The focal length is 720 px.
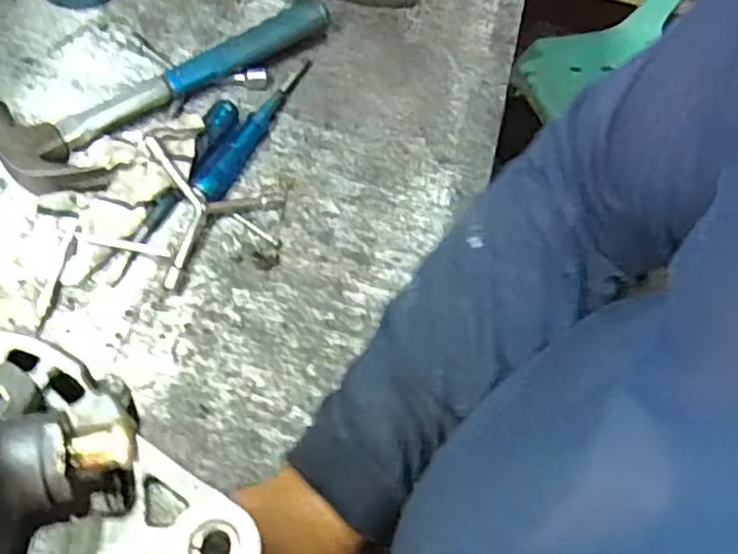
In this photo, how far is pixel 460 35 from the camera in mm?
748

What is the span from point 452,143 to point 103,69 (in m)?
0.334

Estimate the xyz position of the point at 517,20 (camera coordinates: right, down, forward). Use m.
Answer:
(0.154, -0.275, 0.784)

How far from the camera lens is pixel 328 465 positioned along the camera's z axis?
0.426 meters

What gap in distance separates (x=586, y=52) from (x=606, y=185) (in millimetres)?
1197

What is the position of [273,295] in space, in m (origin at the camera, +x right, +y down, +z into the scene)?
(-0.077, 0.014, 0.564)

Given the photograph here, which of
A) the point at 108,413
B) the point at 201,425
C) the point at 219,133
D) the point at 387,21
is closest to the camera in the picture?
the point at 108,413

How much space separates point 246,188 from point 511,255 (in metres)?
0.270

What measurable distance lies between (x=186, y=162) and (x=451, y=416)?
299mm

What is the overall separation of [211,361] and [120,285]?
3.73 inches

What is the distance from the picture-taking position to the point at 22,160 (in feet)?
1.763

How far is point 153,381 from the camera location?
50.9cm

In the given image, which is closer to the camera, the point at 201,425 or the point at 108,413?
the point at 108,413

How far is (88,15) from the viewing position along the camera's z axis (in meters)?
0.662

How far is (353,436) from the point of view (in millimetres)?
423

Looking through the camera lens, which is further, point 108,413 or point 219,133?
point 219,133

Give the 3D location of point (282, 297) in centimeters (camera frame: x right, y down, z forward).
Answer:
(-7.0, 1.5, 56.4)

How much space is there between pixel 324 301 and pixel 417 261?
0.088m

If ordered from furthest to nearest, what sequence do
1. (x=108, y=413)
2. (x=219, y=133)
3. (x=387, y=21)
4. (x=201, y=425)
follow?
(x=387, y=21) > (x=219, y=133) > (x=201, y=425) > (x=108, y=413)

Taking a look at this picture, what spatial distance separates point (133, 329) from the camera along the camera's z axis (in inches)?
20.70

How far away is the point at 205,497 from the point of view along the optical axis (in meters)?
0.231

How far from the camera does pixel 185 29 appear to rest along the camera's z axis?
2.242ft

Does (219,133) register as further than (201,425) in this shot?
Yes
